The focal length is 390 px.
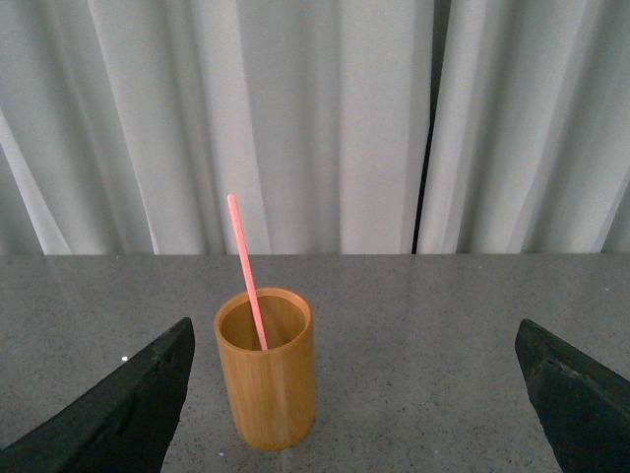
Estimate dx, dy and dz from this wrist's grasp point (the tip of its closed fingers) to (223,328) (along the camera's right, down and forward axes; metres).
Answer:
(-0.084, 0.050, 0.224)

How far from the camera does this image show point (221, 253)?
0.688m

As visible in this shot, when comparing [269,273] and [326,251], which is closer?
[269,273]

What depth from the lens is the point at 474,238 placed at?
662 mm

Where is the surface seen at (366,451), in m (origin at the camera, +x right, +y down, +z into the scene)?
(0.046, 0.189, 0.351)

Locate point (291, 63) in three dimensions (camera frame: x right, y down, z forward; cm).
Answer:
(-3.1, -23.1, 50.7)

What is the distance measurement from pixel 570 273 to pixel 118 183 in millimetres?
732

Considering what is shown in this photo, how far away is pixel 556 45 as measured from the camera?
1.576 feet

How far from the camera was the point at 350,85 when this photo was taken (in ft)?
1.683

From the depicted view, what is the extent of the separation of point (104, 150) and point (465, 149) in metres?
0.552

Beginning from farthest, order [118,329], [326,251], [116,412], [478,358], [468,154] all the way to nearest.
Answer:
[326,251] → [468,154] → [118,329] → [478,358] → [116,412]

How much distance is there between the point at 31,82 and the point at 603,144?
0.799 m

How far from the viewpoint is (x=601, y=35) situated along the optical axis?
512 millimetres

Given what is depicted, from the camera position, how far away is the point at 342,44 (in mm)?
495

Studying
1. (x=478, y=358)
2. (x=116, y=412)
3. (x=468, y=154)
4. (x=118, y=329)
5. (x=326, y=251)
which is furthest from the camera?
(x=326, y=251)

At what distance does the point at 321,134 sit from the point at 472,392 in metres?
0.393

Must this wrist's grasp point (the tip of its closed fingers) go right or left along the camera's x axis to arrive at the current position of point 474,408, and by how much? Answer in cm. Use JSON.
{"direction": "right", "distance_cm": 15.1}

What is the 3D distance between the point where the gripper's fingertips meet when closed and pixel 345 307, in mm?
433

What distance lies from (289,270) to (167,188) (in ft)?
0.728

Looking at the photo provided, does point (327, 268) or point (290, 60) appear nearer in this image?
point (290, 60)

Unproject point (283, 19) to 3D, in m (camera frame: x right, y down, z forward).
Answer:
(-0.040, -0.273, 0.478)

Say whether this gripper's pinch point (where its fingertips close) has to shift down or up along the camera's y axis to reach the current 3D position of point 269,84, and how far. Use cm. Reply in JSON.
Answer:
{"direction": "up", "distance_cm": 22.6}

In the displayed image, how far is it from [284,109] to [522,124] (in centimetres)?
33.0

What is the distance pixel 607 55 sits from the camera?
521 millimetres

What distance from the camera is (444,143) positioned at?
0.548 metres

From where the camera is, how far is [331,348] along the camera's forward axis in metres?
0.462

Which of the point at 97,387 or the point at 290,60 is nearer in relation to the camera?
the point at 97,387
